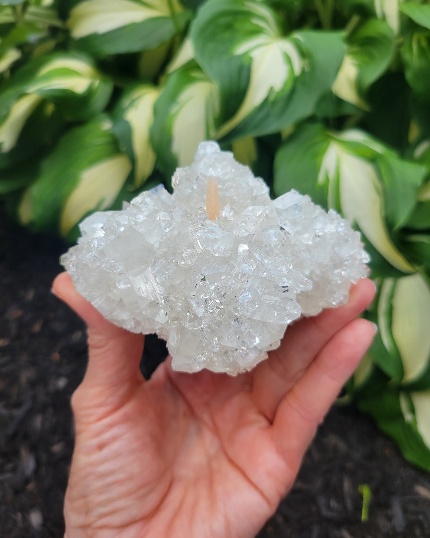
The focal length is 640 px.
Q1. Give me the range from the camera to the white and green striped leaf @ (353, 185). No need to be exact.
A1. 458 millimetres

